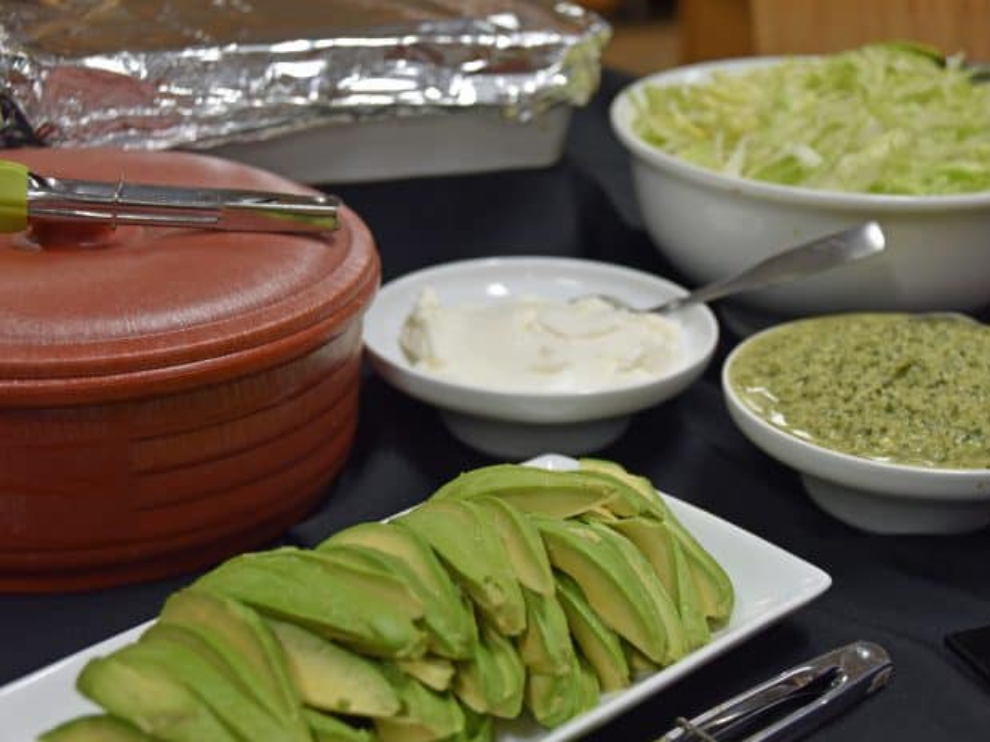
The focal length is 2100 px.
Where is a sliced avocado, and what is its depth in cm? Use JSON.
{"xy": [323, 598], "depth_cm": 73.8}
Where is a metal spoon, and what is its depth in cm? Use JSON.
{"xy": [779, 266], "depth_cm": 103.0}
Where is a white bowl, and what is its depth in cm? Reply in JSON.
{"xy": [794, 216], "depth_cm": 105.7}
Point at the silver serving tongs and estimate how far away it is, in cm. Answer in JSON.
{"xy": [768, 696], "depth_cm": 79.9}
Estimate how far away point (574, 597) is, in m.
0.791
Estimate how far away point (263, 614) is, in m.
0.743
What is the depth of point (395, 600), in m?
0.745
